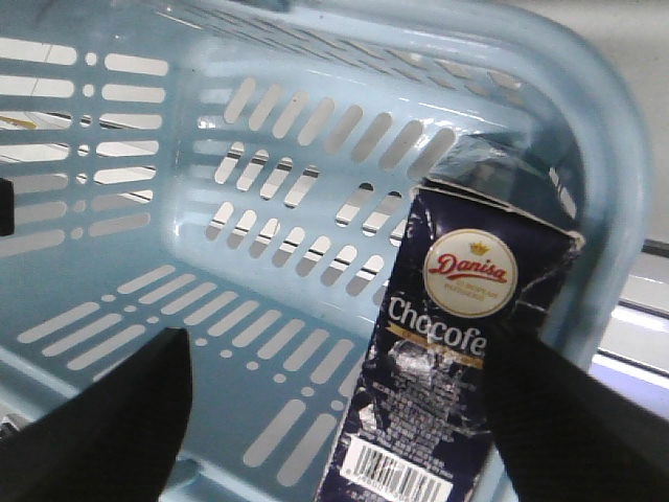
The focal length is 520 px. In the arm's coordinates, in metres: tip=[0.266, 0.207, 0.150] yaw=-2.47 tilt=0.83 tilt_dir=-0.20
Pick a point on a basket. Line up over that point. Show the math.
Basket: pixel (214, 159)
Where the gripper would land: (388, 364)
Offset right in the picture ≈ -0.182 m
Offset up in the picture ≈ 0.131 m
Picture right, in the arm's axes = (cos(yaw), sin(yaw)) = (cos(-2.47), sin(-2.47)) = (-0.783, -0.622)
Picture up, in the arm's axes = (-sin(yaw), cos(yaw)) = (0.622, -0.783)
Move = offset right * picture right + offset up * picture up = -0.182 * (-0.783, -0.622) + 0.131 * (0.622, -0.783) = (0.224, 0.011) m
Goal = tip + move = (0.266, 0.207) + (0.224, 0.011) = (0.490, 0.218) m
Length of the move = sqrt(0.224^2 + 0.011^2) = 0.224 m
Lined up before the move (within 0.02 m)? 0.224 >= 0.02, so no
